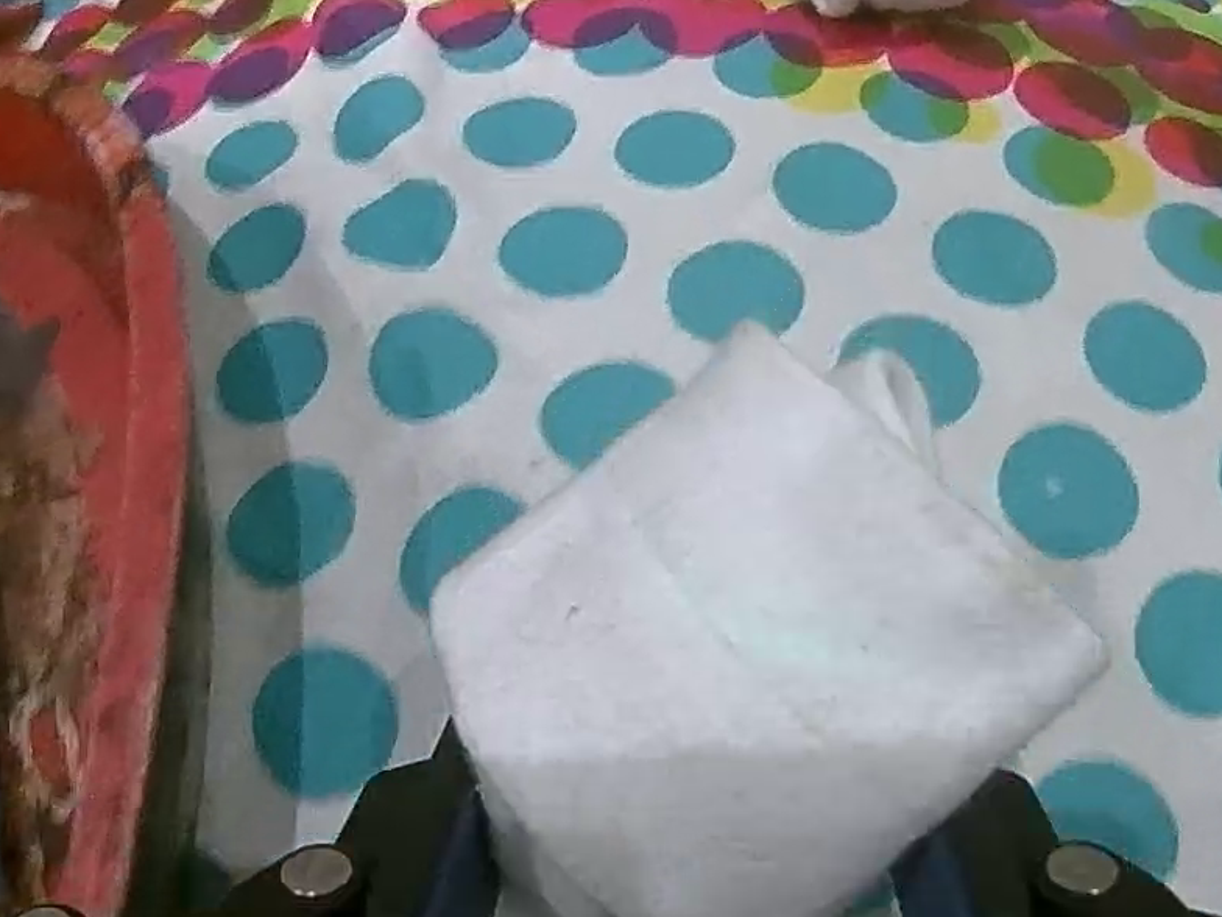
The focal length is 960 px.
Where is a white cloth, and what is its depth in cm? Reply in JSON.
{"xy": [750, 655], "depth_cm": 8.4}
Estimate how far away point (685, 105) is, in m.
0.204
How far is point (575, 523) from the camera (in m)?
0.092
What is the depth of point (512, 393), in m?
0.166
